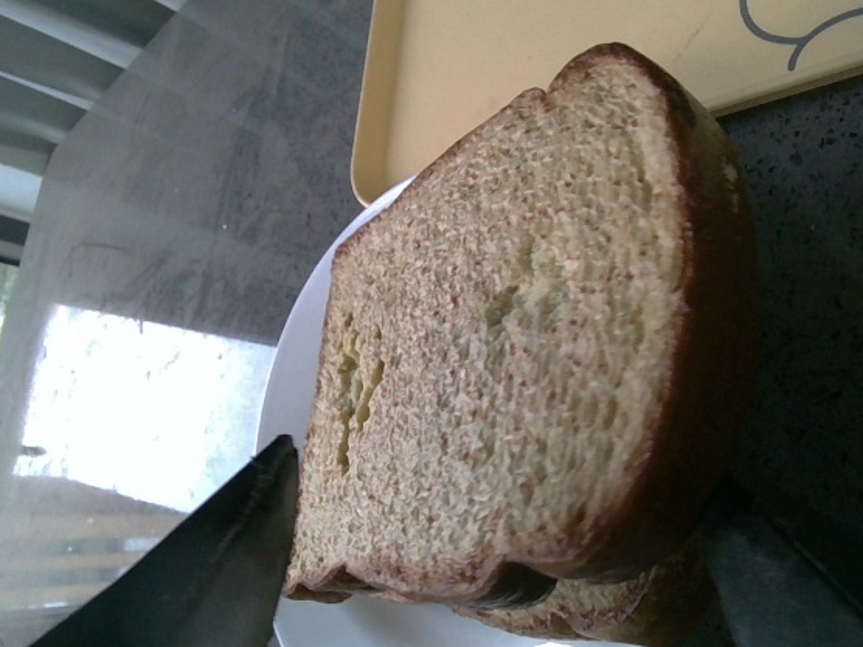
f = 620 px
Operator: With depth held fixed, what translation aligns the gripper with the plate at <359, 638>?
Robot: left: 36 mm; down: 130 mm
Operator: How far must you still advance to be level with the plate at <359, 638>?
Robot: 50 mm
